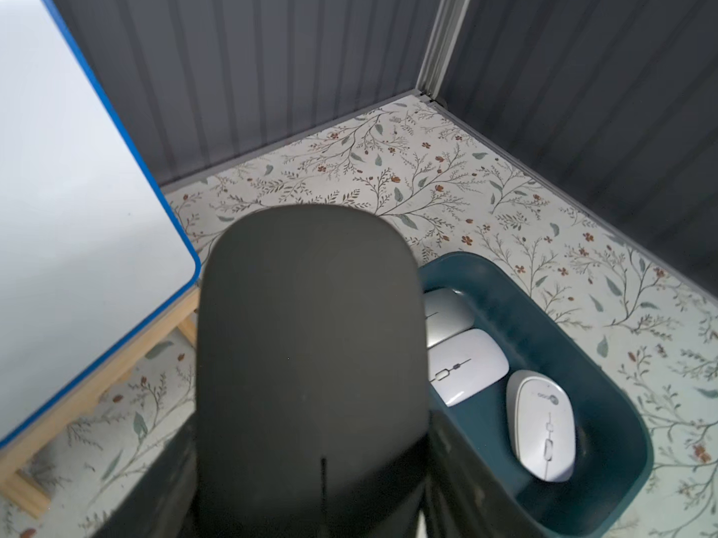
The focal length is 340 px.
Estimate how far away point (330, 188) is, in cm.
55.5
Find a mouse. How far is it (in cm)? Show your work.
Pixel: (538, 403)
Edges: (509, 428), (574, 423)
Size in the image = √((574 - 509)² + (428 - 423)²) = 65 px
Actual size ≈ 6.5 cm
Depth = focal length × actual size / size in the image = 340 × 6.5 / 65 = 34.0 cm
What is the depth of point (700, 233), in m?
0.51
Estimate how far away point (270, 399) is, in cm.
7.2
